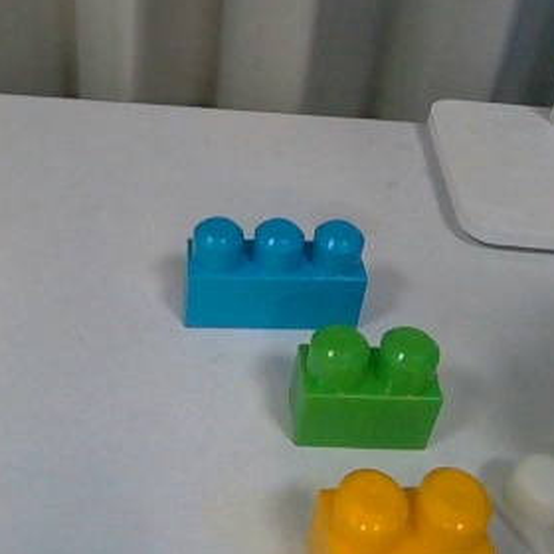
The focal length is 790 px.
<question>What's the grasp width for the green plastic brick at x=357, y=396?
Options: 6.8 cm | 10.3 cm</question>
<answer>6.8 cm</answer>
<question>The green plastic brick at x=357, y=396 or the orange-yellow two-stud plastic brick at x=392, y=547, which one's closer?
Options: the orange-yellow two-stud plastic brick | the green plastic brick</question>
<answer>the orange-yellow two-stud plastic brick</answer>
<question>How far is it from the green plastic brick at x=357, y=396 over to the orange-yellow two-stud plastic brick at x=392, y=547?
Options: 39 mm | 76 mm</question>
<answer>76 mm</answer>
